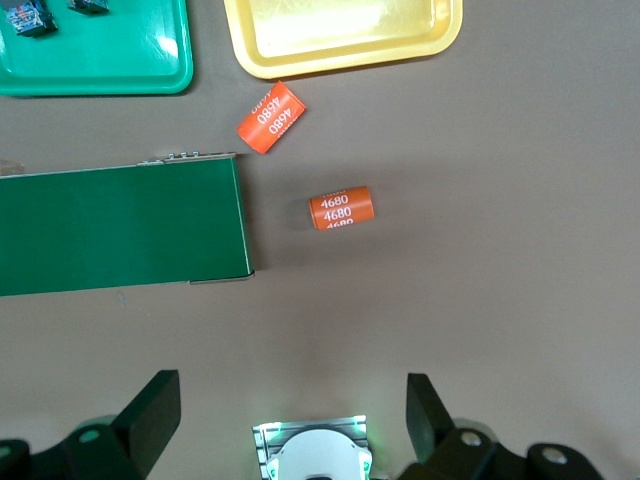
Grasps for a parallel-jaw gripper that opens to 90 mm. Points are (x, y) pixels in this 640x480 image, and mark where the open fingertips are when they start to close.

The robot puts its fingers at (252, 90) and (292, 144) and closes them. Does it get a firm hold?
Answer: Yes

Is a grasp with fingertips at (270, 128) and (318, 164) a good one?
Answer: No

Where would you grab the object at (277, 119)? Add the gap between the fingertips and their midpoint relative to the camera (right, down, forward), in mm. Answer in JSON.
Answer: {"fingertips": [[252, 99], [291, 137]], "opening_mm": 66, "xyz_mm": [-64, -156, 489]}

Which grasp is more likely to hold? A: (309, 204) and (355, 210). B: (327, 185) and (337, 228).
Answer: B

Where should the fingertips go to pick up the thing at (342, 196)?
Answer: [[336, 184], [345, 226]]

